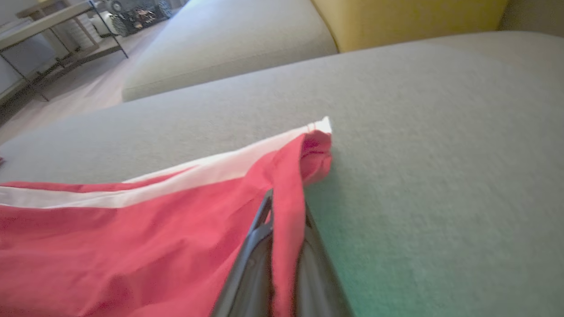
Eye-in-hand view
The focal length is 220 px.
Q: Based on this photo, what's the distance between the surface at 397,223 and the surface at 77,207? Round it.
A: 25 cm
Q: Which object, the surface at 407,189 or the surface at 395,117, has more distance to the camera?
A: the surface at 395,117
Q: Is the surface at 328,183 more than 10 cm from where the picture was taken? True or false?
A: true
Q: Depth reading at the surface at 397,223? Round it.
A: 14 cm
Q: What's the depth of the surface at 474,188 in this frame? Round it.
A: 15 cm
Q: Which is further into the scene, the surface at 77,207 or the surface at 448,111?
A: the surface at 448,111
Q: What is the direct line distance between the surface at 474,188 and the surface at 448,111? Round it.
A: 8 cm
